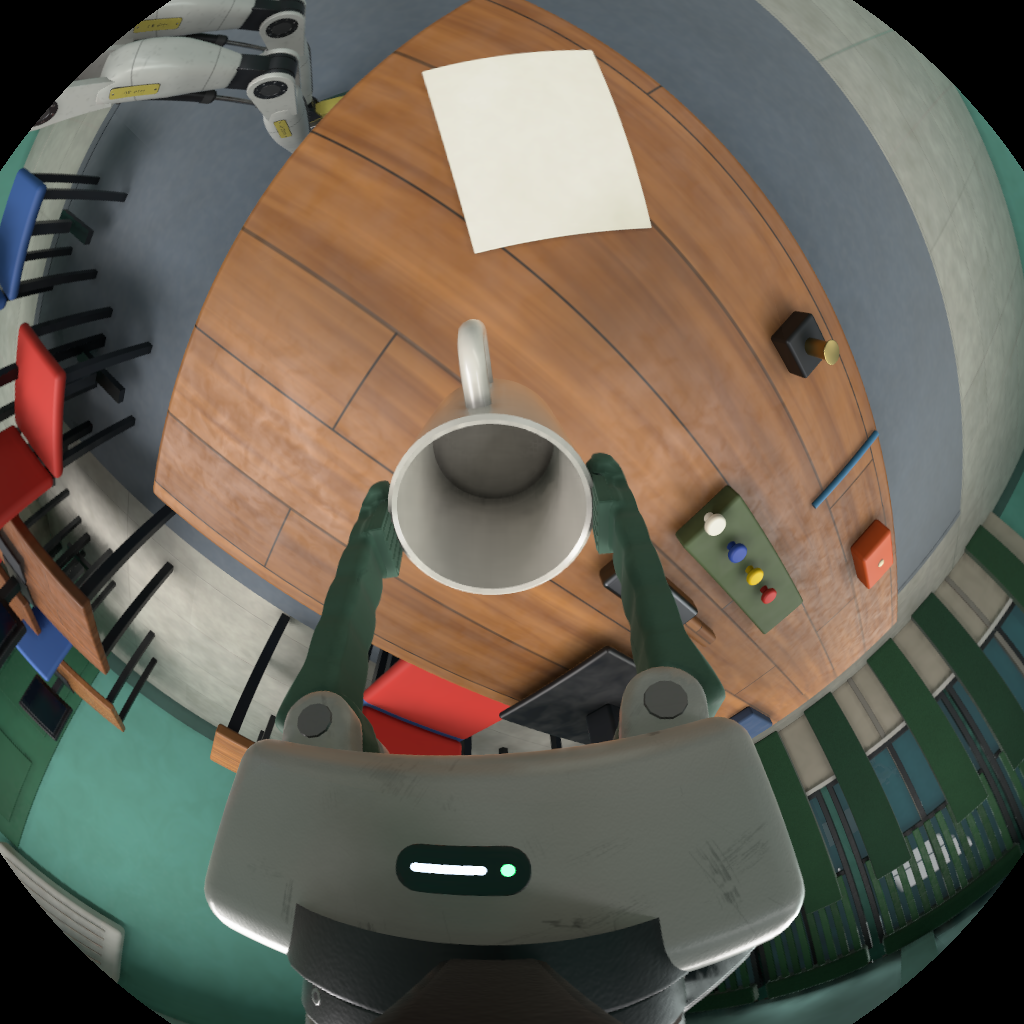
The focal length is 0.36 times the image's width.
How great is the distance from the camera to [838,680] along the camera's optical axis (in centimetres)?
248.2

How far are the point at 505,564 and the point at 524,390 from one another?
0.096 m

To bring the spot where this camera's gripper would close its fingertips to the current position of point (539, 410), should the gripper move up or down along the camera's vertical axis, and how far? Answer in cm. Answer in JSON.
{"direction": "up", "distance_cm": 4.0}

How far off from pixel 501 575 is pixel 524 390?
0.101 m

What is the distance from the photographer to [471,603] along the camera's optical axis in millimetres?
508

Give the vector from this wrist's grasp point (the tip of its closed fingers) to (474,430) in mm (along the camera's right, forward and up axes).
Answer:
(-14, 52, 45)

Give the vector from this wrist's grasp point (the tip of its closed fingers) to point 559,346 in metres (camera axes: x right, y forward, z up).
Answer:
(0.056, 0.166, 0.158)

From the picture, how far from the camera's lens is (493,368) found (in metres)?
0.351

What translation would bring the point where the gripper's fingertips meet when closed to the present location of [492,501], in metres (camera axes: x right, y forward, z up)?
(-0.004, 0.074, 0.001)

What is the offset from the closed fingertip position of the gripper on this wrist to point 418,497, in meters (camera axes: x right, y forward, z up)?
(-0.040, 0.015, 0.001)

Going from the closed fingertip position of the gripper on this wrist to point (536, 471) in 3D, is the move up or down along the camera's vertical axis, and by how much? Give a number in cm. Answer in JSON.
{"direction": "up", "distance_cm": 2.0}

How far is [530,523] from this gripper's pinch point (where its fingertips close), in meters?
0.047

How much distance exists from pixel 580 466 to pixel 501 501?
11.1 cm

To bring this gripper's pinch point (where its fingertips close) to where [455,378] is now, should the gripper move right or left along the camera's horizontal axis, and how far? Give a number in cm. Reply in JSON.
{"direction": "left", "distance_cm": 4.8}

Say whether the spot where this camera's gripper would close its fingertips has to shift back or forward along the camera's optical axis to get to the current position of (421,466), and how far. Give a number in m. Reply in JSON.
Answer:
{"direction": "forward", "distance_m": 0.025}

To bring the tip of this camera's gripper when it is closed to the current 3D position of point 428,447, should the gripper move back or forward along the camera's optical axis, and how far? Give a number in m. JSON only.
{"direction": "forward", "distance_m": 0.041}

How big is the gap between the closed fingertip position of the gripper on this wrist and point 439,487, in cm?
6.3

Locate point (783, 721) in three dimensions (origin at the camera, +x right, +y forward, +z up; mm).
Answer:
(2876, 2739, -2219)

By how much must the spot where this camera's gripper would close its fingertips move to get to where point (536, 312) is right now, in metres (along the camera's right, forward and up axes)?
(0.033, 0.148, 0.187)

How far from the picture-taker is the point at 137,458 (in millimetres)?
1052
